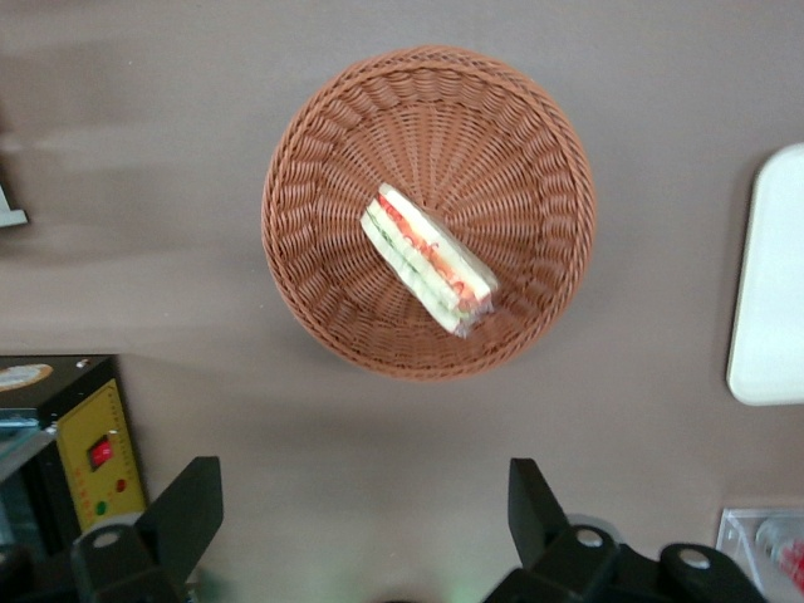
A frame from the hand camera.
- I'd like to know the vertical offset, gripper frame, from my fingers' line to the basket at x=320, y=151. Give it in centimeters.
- Nudge it 14.5 centimeters up.
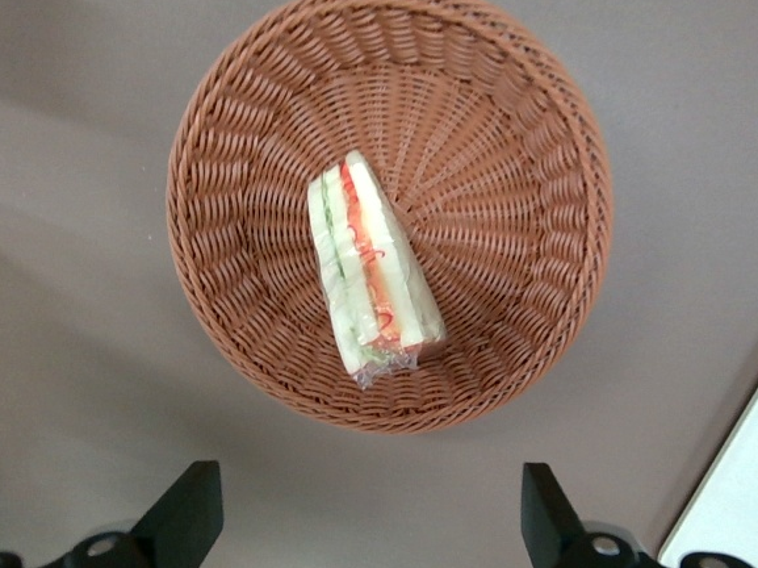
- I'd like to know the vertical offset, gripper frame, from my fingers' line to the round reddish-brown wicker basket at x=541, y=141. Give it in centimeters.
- Nudge it 13.1 centimeters up.
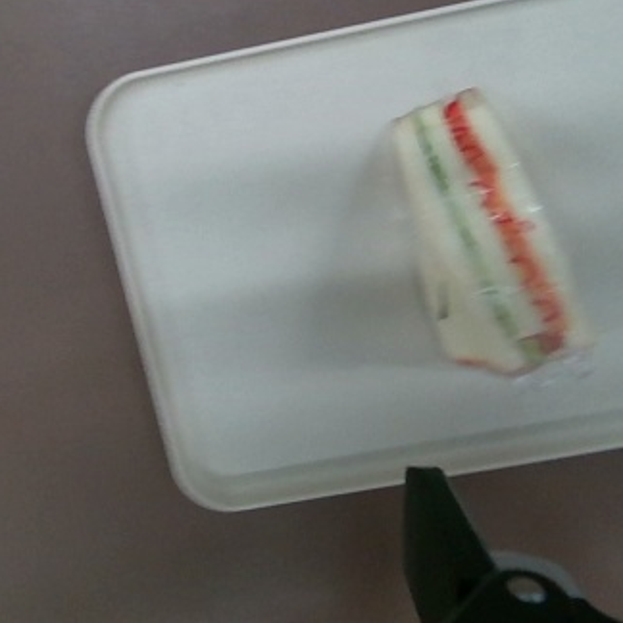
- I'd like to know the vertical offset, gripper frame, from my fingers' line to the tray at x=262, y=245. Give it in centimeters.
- Nudge it 0.4 centimeters up.
